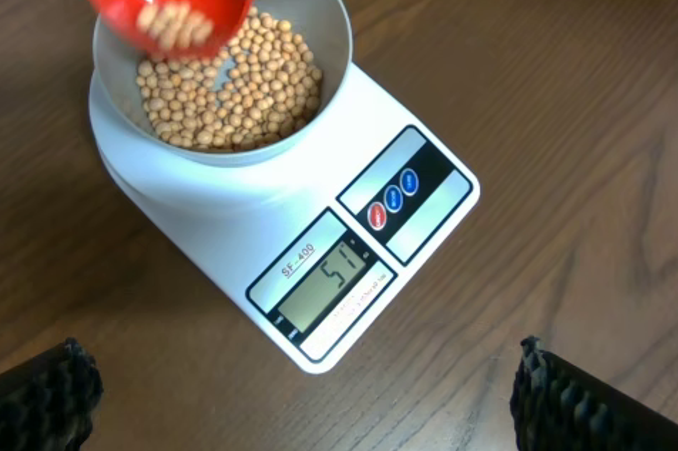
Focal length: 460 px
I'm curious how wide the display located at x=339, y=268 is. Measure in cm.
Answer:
Something like 1.9 cm.
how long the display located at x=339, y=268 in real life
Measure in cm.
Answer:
I make the display located at x=339, y=268 about 5.1 cm.
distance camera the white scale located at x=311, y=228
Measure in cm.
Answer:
It's 25.8 cm away.
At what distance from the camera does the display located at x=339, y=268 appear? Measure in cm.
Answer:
The depth is 25.6 cm.
